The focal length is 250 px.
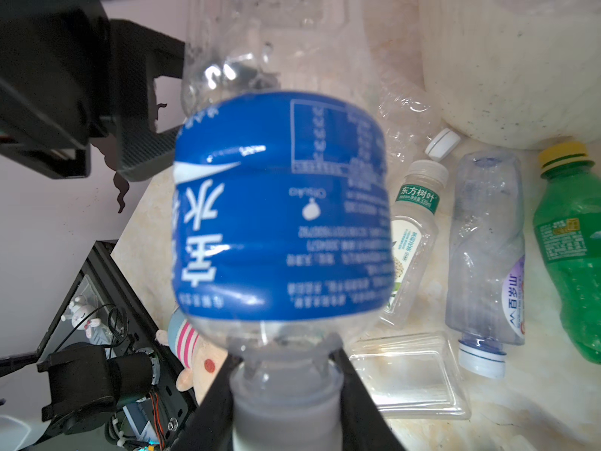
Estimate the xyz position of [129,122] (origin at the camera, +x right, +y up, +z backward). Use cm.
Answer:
(-7.6, 4.3, -10.6)

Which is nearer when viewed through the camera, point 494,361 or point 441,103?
point 494,361

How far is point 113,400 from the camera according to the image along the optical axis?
309mm

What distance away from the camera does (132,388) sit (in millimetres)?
337

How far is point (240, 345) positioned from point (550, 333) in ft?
0.97

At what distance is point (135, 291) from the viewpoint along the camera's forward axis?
46.5 centimetres

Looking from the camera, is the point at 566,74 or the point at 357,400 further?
the point at 566,74

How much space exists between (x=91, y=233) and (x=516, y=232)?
0.72m

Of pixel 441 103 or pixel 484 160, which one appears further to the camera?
pixel 441 103

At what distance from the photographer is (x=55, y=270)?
1.691ft

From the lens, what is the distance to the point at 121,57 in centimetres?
10.8

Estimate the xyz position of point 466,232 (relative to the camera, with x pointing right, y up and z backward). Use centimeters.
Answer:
(15.1, -0.6, -24.1)

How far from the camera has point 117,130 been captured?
0.10 m

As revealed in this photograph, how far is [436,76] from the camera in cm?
25.8

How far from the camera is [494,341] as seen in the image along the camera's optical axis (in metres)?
0.22

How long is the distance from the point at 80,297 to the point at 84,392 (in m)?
0.30

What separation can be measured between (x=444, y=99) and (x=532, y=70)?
9.7cm

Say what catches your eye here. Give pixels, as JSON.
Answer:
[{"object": "blue-label bottle", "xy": [281, 203]}]
